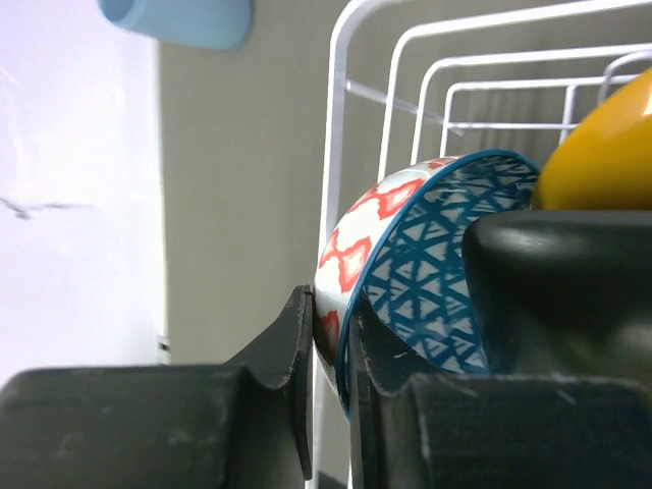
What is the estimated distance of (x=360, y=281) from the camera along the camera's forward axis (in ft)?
0.366

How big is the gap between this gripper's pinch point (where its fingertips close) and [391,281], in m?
0.030

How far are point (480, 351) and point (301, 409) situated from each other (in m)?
0.126

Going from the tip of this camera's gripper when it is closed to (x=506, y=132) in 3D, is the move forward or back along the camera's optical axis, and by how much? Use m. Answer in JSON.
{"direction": "forward", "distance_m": 0.092}

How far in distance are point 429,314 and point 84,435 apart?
0.519ft

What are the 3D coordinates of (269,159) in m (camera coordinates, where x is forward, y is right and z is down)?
(0.358, -0.056, -0.077)

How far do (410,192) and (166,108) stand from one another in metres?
0.407

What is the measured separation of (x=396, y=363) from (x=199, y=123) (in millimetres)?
394

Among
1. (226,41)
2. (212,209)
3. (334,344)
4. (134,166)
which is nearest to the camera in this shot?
(334,344)

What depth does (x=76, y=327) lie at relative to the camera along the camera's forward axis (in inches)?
19.19

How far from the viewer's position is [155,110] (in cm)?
52.4

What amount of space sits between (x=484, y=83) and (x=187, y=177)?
1.032 ft

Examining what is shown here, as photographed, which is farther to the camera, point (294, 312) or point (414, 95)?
point (414, 95)

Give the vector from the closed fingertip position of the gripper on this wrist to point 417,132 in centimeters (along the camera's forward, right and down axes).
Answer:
(10.8, 5.5, -9.2)

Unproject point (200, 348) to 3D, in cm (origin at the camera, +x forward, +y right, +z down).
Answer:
(45.3, -15.0, 11.8)

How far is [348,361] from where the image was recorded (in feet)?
0.364

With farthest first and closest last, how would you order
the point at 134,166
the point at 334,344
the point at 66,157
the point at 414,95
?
1. the point at 134,166
2. the point at 66,157
3. the point at 414,95
4. the point at 334,344

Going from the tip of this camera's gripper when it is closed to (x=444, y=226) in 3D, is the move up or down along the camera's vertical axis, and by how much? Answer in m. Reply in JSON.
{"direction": "up", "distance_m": 0.027}

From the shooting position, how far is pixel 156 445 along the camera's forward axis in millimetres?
30

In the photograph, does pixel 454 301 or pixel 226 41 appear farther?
pixel 226 41

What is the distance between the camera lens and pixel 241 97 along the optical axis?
0.371 m

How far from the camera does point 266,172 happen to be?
36.2 centimetres

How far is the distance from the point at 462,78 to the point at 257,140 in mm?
189

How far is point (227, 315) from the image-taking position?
416 millimetres

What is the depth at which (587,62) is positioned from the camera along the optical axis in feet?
0.701

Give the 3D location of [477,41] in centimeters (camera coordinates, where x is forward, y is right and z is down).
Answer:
(24.5, 9.1, -12.7)
